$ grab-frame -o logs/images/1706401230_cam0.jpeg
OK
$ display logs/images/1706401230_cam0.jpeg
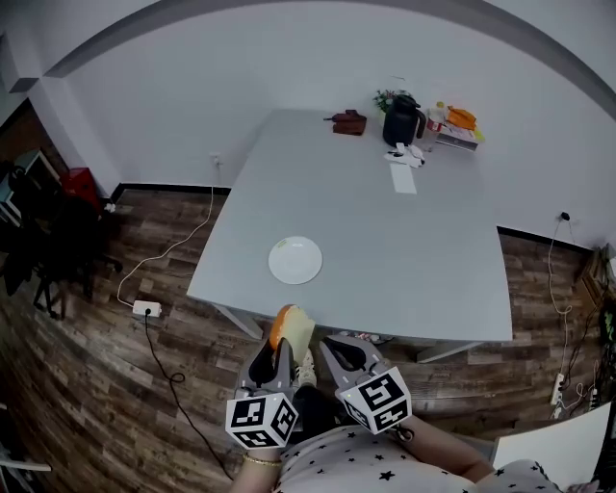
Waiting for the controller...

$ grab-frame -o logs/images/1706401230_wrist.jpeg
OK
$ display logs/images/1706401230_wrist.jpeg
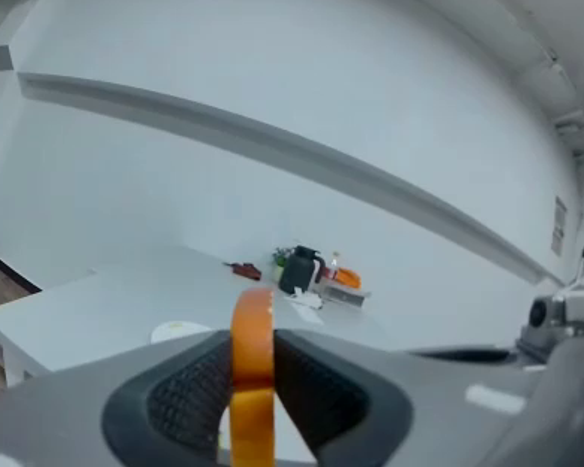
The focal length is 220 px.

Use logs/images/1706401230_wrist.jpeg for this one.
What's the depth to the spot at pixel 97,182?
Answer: The spot at pixel 97,182 sits about 95.1 centimeters away.
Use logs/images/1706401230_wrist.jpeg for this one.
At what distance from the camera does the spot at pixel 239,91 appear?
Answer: Its depth is about 96.0 centimeters.
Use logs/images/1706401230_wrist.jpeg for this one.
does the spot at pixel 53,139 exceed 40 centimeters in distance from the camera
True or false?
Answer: True.
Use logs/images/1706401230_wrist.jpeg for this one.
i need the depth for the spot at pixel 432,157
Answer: The camera is 120.6 centimeters from the spot at pixel 432,157.
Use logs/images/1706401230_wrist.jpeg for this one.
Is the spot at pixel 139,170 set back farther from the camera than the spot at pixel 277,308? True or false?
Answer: True.
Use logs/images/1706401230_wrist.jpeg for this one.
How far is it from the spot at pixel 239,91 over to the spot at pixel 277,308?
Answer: 99.0 centimeters
